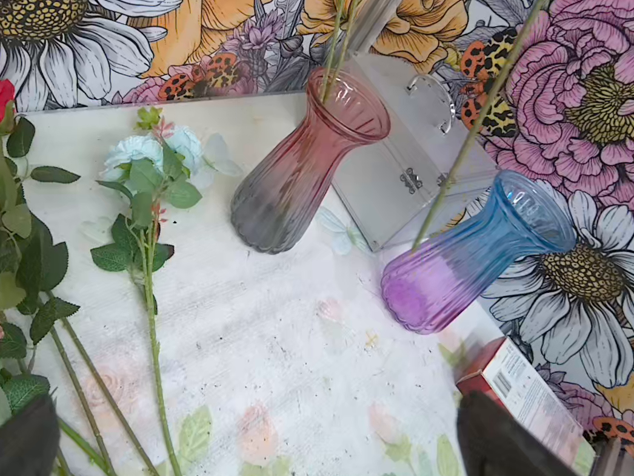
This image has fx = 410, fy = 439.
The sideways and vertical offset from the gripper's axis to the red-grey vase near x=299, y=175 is 40 mm right and 106 mm down.
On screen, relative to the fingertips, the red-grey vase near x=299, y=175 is higher.
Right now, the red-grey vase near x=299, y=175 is 367 mm from the gripper tips.
